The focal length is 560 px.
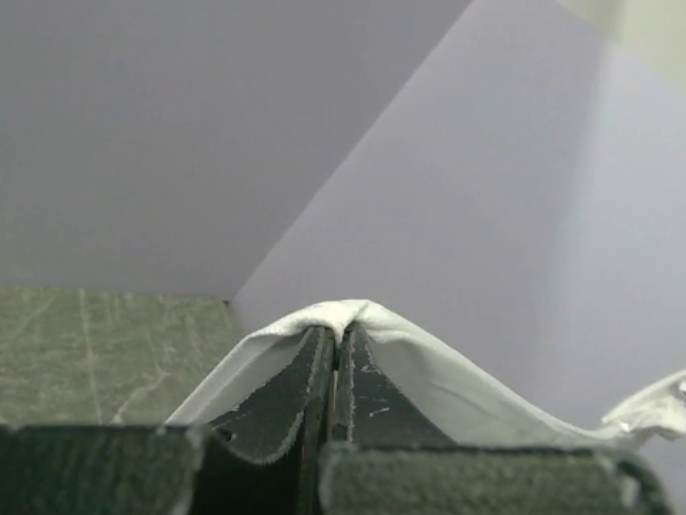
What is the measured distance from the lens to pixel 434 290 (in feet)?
3.251

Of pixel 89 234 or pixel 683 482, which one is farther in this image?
pixel 89 234

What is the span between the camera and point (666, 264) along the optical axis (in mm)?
781

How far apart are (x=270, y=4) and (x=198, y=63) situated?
0.130m

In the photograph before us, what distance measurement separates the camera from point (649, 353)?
2.562 feet

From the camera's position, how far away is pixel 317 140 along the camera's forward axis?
1.054 metres

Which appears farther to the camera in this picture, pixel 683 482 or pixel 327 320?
pixel 683 482

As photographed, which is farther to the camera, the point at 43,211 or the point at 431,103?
the point at 431,103

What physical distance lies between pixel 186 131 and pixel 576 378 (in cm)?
70.9

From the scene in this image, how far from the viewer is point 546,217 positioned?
35.01 inches

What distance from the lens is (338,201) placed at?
1.134m

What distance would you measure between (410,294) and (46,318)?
59.9cm

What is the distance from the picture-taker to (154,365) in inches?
37.27

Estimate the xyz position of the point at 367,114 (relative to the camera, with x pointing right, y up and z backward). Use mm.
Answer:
(47, 274, -1080)

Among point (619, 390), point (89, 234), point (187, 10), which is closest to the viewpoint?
point (187, 10)

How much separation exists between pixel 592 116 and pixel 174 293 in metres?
0.836

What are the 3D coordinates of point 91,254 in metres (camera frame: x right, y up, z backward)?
(-0.417, 0.004, -0.942)

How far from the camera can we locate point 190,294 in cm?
116.9

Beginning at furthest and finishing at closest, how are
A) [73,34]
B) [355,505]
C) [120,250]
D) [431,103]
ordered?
[431,103]
[120,250]
[73,34]
[355,505]

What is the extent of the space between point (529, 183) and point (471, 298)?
216mm

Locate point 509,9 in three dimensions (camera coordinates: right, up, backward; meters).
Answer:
(0.292, 0.433, -0.966)

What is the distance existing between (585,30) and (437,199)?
0.362 metres

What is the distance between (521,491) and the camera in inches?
1.22
